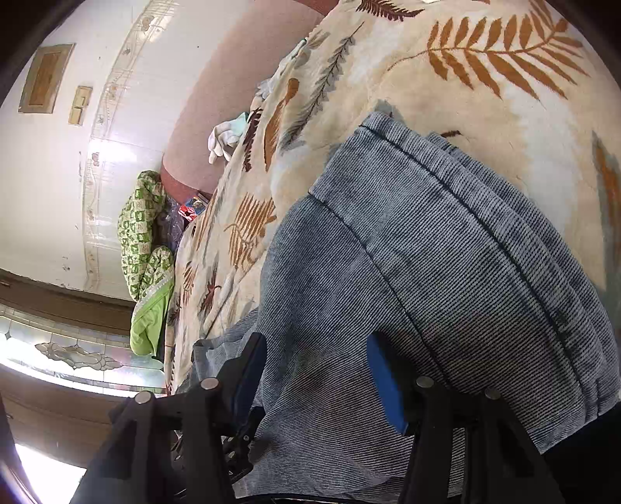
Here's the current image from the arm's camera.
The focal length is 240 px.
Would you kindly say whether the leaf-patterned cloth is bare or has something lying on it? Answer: Something is lying on it.
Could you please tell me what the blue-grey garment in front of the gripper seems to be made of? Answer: It seems to be made of a ribbed or finely striped woven fabric, similar to denim or corduroy.
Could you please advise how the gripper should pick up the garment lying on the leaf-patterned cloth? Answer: Pinch a raised fold or edge of the garment gently and lift slowly, taking care not to grab the patterned cloth underneath.
Is the pants at 446,252 nearer the camera than the point at 162,256, or is it the reverse? Reply in plain English. Answer: That would be the pants at 446,252.
